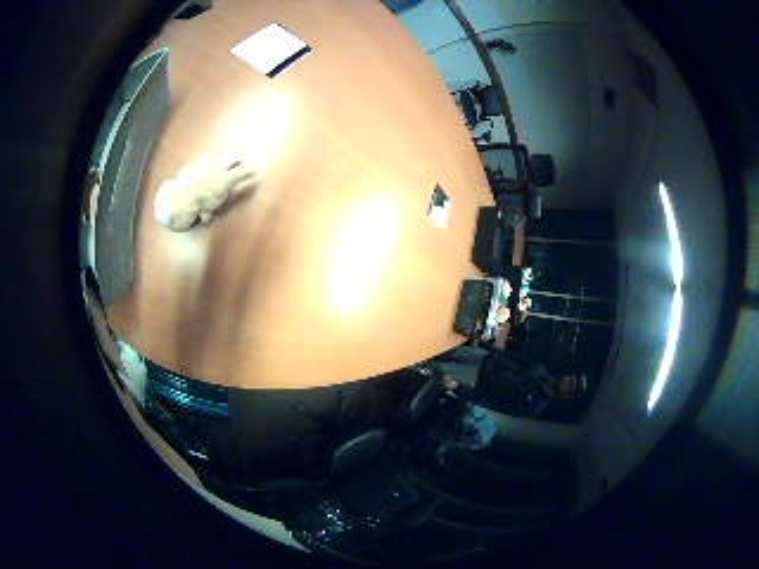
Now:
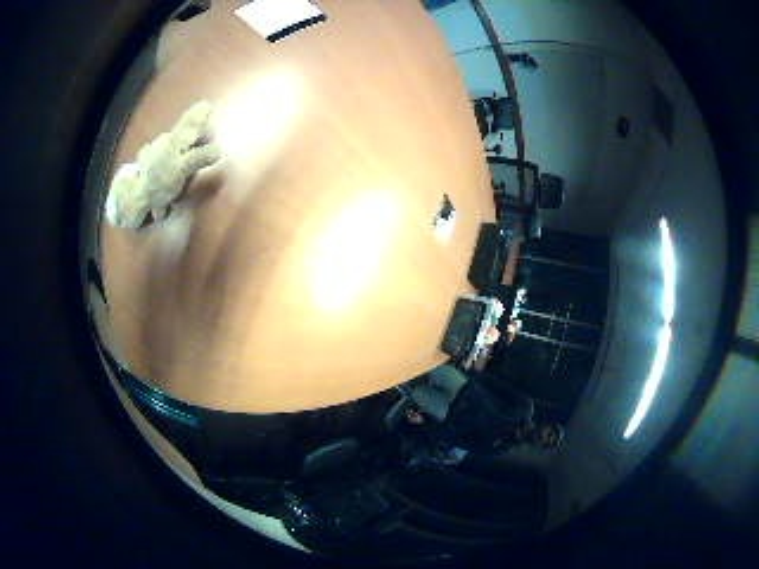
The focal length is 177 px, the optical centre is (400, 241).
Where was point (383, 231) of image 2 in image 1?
[384, 220]
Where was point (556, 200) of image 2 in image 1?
[549, 178]
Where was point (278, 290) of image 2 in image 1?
[304, 273]
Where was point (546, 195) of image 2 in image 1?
[539, 174]
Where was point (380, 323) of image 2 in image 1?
[392, 302]
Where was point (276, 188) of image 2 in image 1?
[295, 193]
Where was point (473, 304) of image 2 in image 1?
[479, 285]
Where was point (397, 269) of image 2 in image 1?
[400, 253]
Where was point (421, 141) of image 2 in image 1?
[407, 140]
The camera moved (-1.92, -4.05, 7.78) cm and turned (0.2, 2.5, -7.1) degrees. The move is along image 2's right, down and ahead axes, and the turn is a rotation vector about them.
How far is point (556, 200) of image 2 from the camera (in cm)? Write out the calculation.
In image 1: (549, 178)
Lens distortion: too large to triangulate
Estimated depth ≈ 103.4 cm
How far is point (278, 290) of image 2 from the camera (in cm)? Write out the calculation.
In image 1: (304, 273)
Lens distortion: too large to triangulate
Estimated depth ≈ 25.4 cm
